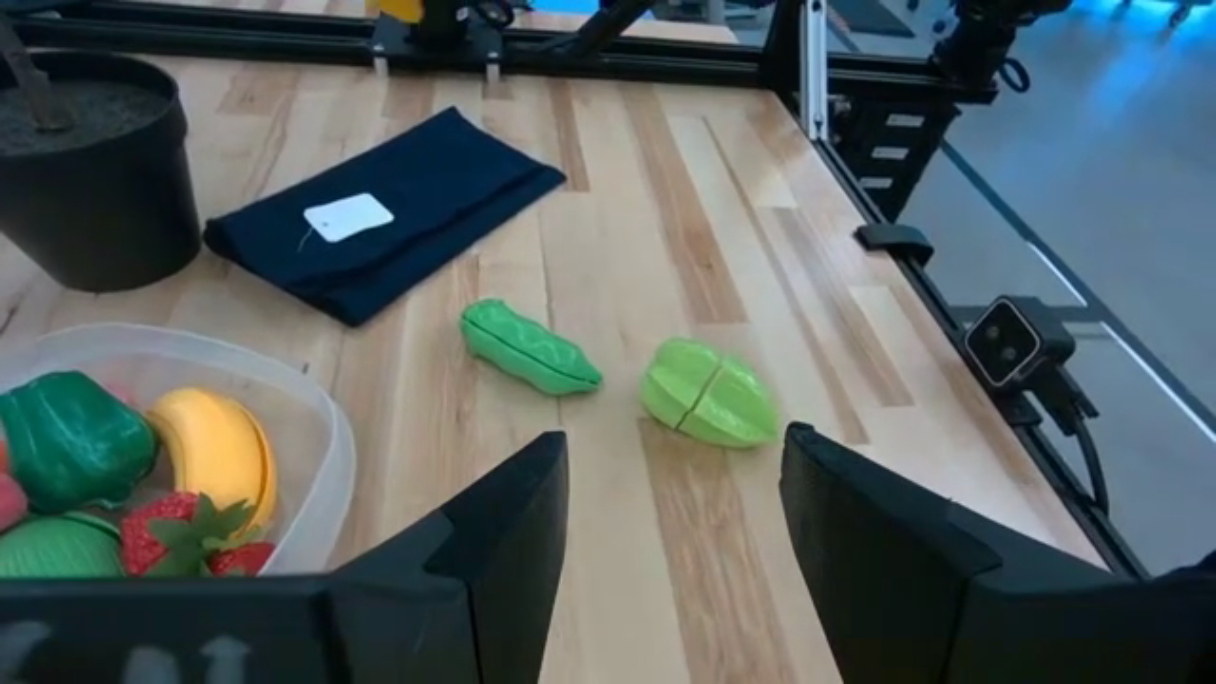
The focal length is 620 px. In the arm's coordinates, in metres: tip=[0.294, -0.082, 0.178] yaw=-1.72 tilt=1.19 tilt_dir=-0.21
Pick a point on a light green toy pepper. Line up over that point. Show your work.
Light green toy pepper: pixel (707, 398)
Where the gripper would land: below the image
Error right in the image ~ 0.057 m
Error up in the image ~ 0.152 m
Image right, in the arm's axes = (cos(yaw), sin(yaw)) = (cos(-1.72), sin(-1.72)) = (-0.149, -0.989)
Image up, in the arm's axes = (-sin(yaw), cos(yaw)) = (0.989, -0.149)
Move = error right * image right + error up * image up = 0.057 * (-0.149, -0.989) + 0.152 * (0.989, -0.149) = (0.142, -0.079) m
New position = tip + move = (0.294, -0.082) + (0.142, -0.079) = (0.436, -0.161) m
Length of the move = sqrt(0.142**2 + (-0.079)**2) = 0.162 m
Lined up already (within 0.02 m)? 0.162 >= 0.02, so no
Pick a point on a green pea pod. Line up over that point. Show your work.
Green pea pod: pixel (534, 354)
Where the gripper would land: below the image
Error right in the image ~ -0.034 m
Error up in the image ~ 0.180 m
Image right, in the arm's axes = (cos(yaw), sin(yaw)) = (cos(-1.72), sin(-1.72)) = (-0.149, -0.989)
Image up, in the arm's axes = (-sin(yaw), cos(yaw)) = (0.989, -0.149)
Move = error right * image right + error up * image up = -0.034 * (-0.149, -0.989) + 0.180 * (0.989, -0.149) = (0.183, 0.007) m
New position = tip + move = (0.294, -0.082) + (0.183, 0.007) = (0.477, -0.075) m
Length of the move = sqrt(0.183**2 + 0.007**2) = 0.183 m
Lined up already (within 0.02 m)? 0.183 >= 0.02, so no
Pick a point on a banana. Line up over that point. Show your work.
Banana: pixel (213, 437)
Where the gripper would land: below the image
Error right in the image ~ -0.166 m
Error up in the image ~ 0.100 m
Image right, in the arm's axes = (cos(yaw), sin(yaw)) = (cos(-1.72), sin(-1.72)) = (-0.149, -0.989)
Image up, in the arm's axes = (-sin(yaw), cos(yaw)) = (0.989, -0.149)
Move = error right * image right + error up * image up = -0.166 * (-0.149, -0.989) + 0.100 * (0.989, -0.149) = (0.124, 0.149) m
New position = tip + move = (0.294, -0.082) + (0.124, 0.149) = (0.418, 0.067) m
Length of the move = sqrt(0.124**2 + 0.149**2) = 0.194 m
Lined up already (within 0.02 m)? 0.194 >= 0.02, so no
